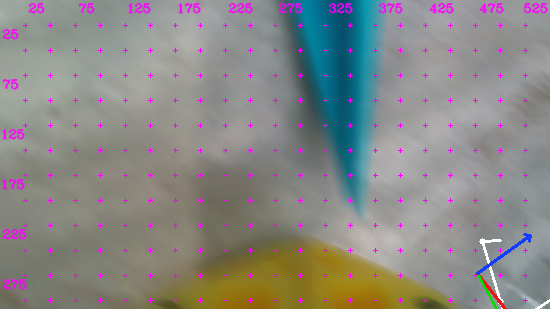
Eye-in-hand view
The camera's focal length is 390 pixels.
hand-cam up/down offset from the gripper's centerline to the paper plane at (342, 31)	up by 2.1 in
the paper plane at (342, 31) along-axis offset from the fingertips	0.3 in
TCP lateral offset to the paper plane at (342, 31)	right by 0.3 in
